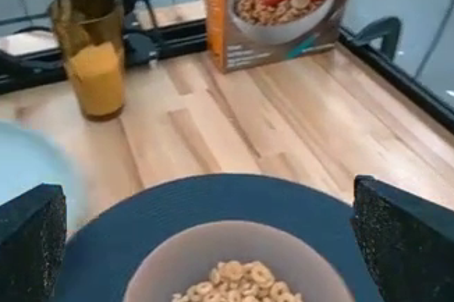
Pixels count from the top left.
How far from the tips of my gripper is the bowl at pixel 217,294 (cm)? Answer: ~31 cm.
